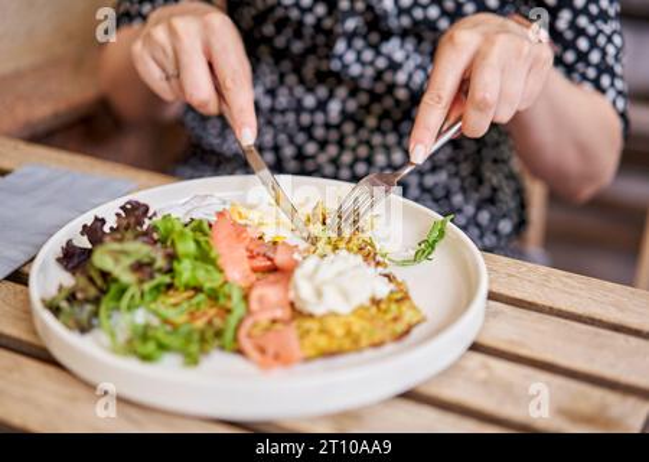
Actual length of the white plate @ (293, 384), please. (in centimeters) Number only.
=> 24.4
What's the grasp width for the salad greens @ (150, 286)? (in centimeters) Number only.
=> 11.4
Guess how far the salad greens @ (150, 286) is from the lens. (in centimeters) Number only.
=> 70.2
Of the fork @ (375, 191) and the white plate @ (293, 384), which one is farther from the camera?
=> fork
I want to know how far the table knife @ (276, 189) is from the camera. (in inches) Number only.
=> 32.3
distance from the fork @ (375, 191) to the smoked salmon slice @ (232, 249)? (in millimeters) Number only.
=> 130
